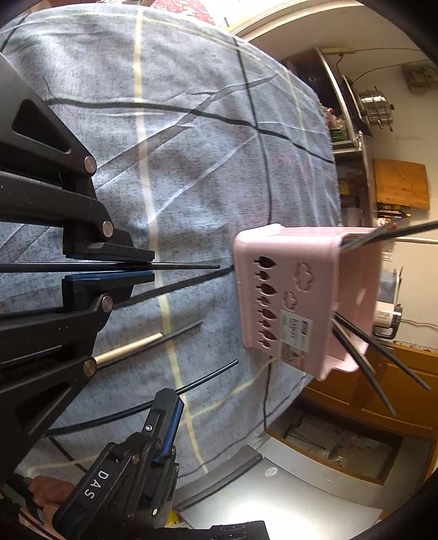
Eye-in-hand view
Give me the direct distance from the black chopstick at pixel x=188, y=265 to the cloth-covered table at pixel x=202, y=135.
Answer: Approximately 12.5 centimetres.
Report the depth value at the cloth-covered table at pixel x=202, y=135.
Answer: Approximately 16.8 centimetres.
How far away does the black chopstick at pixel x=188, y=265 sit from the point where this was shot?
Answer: Approximately 17.3 centimetres.
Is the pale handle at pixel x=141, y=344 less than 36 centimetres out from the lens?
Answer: Yep.
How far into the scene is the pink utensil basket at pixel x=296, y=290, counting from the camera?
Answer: Approximately 16.7 centimetres.
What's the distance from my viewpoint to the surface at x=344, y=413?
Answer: Approximately 110.4 centimetres.
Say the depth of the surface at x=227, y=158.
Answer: Approximately 18.9 centimetres.
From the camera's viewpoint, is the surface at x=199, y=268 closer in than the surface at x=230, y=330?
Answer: Yep.
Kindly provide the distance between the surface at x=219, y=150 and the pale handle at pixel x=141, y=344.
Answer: Approximately 19.4 centimetres.
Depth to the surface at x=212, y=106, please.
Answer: Approximately 17.0 centimetres.
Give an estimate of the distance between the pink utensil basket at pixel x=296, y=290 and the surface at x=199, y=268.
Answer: Approximately 8.9 centimetres.
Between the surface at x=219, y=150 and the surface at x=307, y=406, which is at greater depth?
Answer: The surface at x=307, y=406.
